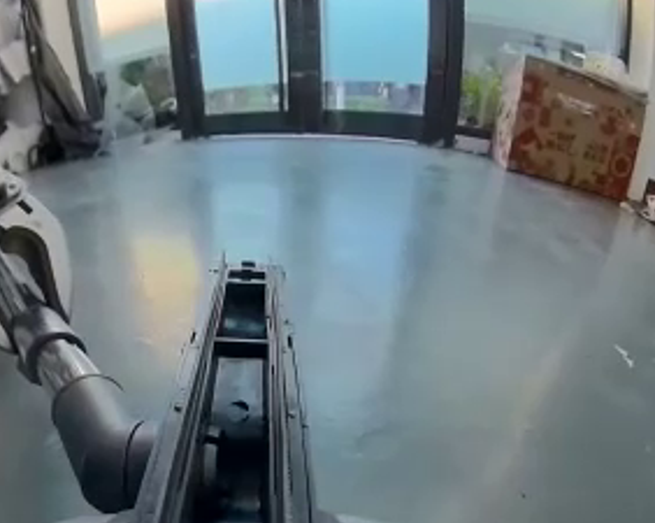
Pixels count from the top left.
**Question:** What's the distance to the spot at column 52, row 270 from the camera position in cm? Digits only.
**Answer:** 22.3

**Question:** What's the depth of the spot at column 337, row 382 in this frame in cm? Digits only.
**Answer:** 27.6

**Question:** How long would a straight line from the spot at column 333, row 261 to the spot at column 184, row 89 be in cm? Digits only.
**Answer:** 235.5

